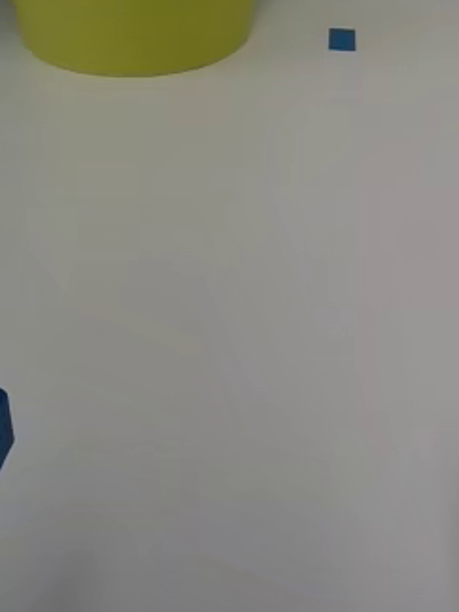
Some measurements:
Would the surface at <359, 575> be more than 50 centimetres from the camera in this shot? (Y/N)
N.
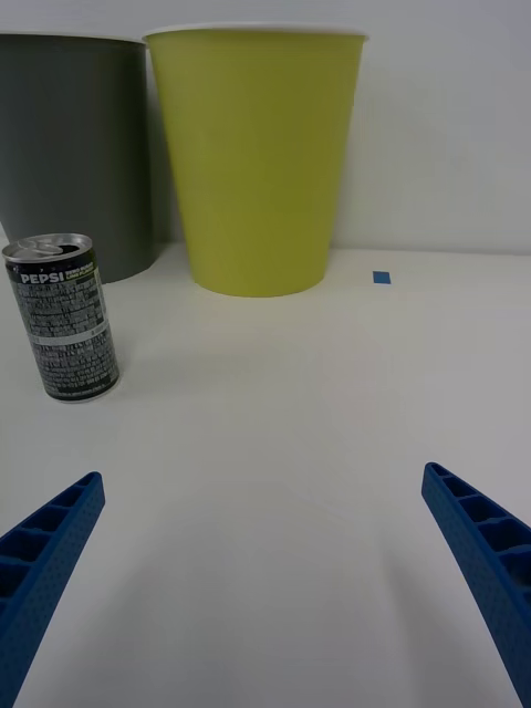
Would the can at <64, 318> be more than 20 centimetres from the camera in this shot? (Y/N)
Y.
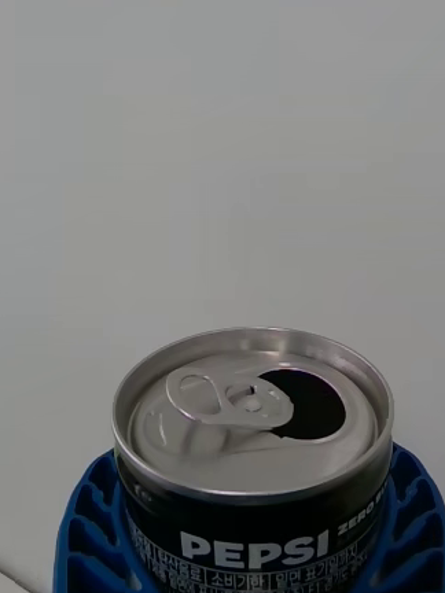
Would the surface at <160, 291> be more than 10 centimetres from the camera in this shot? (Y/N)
Y.
